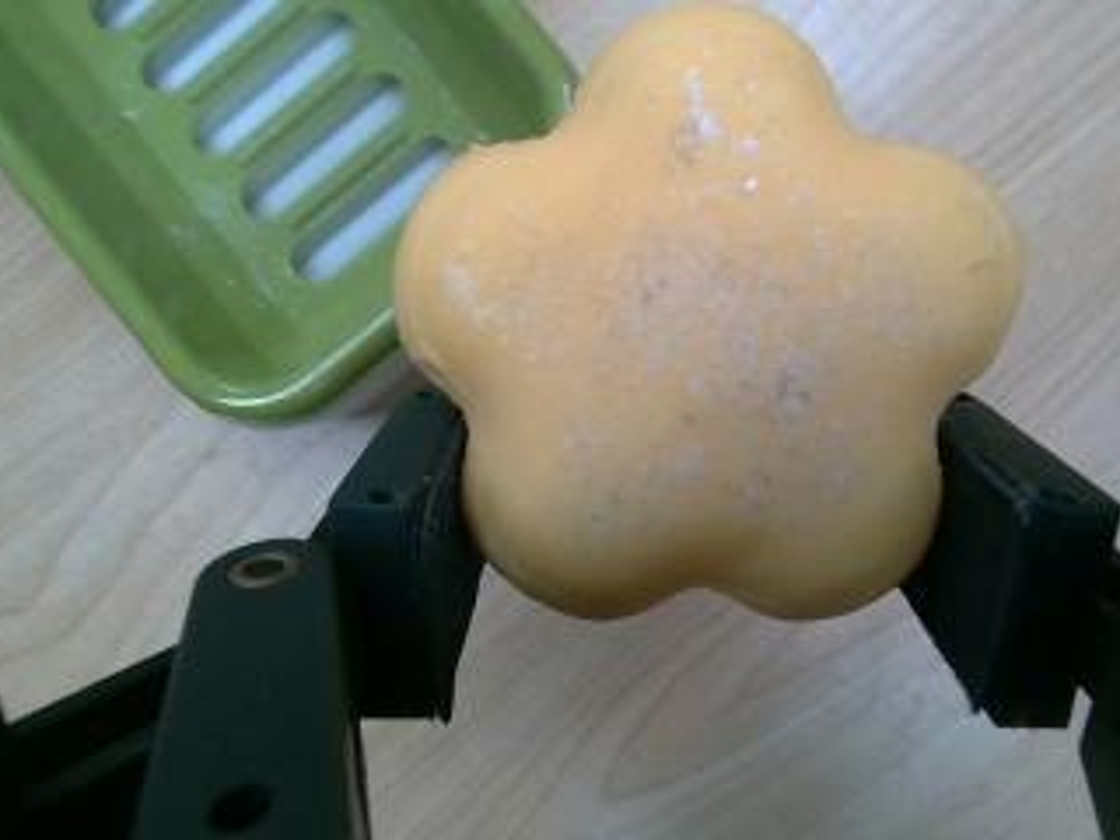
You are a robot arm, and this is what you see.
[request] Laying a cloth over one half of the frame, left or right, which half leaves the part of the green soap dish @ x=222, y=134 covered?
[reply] left
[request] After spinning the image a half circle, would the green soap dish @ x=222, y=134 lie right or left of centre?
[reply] right
